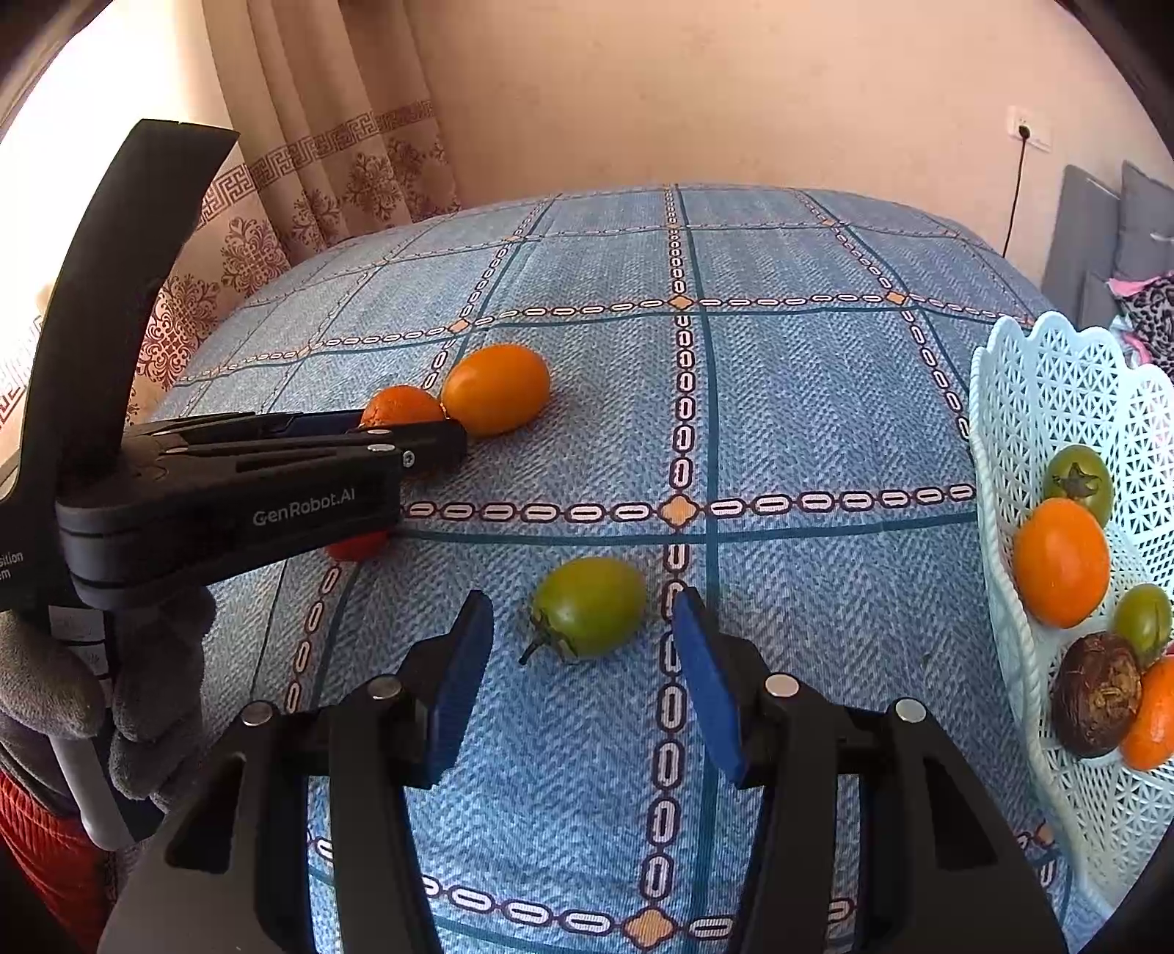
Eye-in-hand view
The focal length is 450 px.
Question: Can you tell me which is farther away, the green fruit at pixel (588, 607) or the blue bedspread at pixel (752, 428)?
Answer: the blue bedspread

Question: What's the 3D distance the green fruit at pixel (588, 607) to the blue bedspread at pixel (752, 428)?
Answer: ~9.7 centimeters

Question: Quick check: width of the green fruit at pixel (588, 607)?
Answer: ~2.9 centimeters

